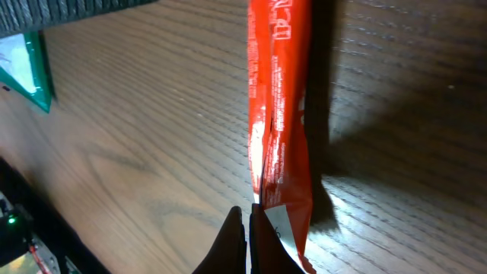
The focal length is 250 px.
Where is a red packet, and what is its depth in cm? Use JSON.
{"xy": [279, 17], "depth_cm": 7.7}
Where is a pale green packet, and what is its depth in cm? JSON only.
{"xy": [24, 65], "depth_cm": 20.0}
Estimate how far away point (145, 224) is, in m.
0.201
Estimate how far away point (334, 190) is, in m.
0.100
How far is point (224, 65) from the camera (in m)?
0.110
